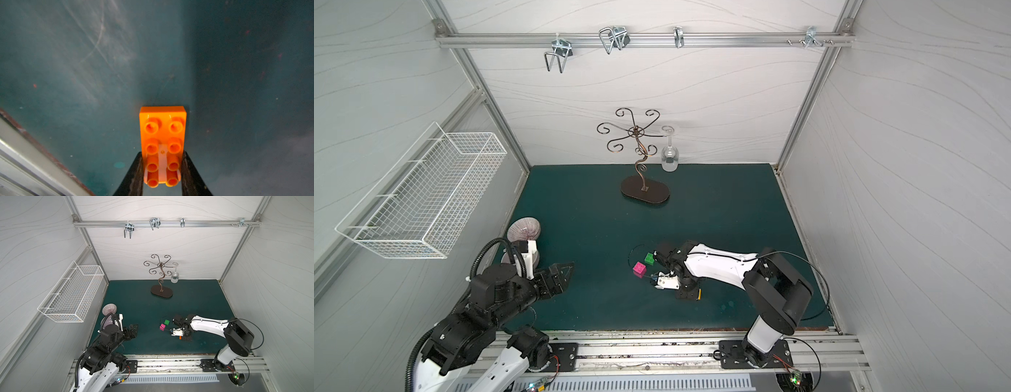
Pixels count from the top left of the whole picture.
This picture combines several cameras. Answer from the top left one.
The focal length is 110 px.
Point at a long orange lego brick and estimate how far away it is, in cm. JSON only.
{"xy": [162, 129], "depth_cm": 7.8}
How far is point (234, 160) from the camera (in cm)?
13.0
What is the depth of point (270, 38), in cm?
6.5
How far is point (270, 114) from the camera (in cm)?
9.7
